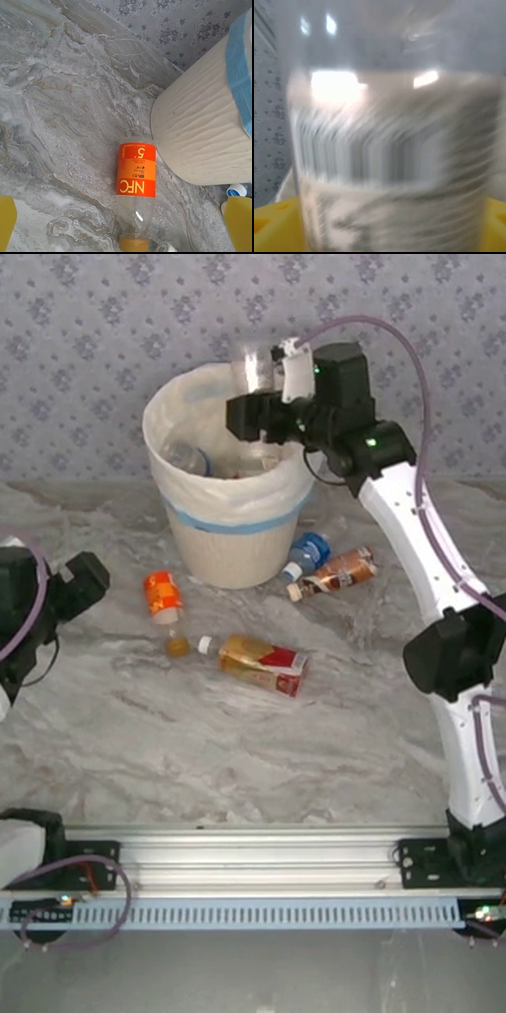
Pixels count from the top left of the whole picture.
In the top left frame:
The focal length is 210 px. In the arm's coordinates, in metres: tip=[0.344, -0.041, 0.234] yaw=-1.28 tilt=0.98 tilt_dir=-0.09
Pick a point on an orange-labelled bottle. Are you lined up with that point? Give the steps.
Orange-labelled bottle: pixel (136, 177)
Spot straight below the gripper: (38, 220)
Error right in the image: about 0.114 m
Error up in the image: about 0.056 m
Image right, in the arm's axes = (cos(yaw), sin(yaw)) = (cos(-1.28), sin(-1.28)) = (0.287, -0.958)
Image up, in the arm's axes = (-sin(yaw), cos(yaw)) = (0.958, 0.287)
Move = error right * image right + error up * image up = 0.114 * (0.287, -0.958) + 0.056 * (0.958, 0.287) = (0.086, -0.093) m
Goal = tip + move = (0.344, -0.041) + (0.086, -0.093) = (0.430, -0.134) m
Distance to move = sqrt(0.086^2 + (-0.093)^2) = 0.127 m
Lined up (within 0.02 m)? 0.127 >= 0.02, so no
